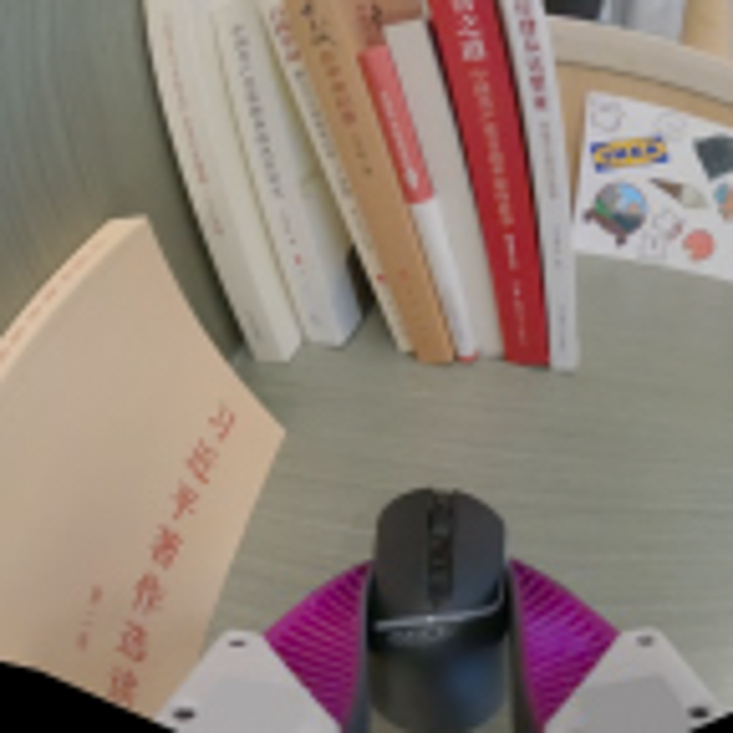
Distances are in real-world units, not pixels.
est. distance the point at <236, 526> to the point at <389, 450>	9.2 centimeters
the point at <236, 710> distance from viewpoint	6.7 centimeters
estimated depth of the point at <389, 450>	23.8 centimeters
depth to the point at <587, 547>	18.0 centimeters
